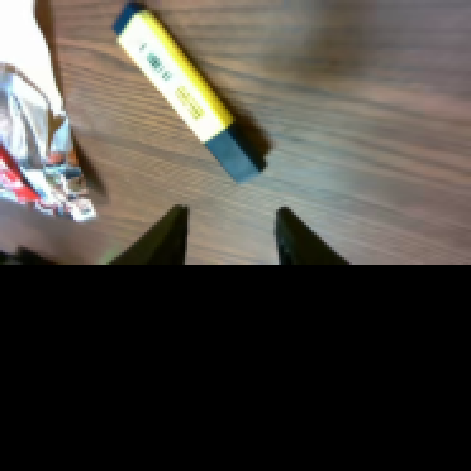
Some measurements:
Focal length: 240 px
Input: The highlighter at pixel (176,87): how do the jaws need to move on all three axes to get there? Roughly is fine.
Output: It's 31 mm left, 38 mm up and 58 mm forward.
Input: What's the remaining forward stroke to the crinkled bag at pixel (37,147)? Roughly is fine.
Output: Roughly 94 mm.
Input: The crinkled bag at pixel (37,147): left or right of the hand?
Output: From what I can see, left.
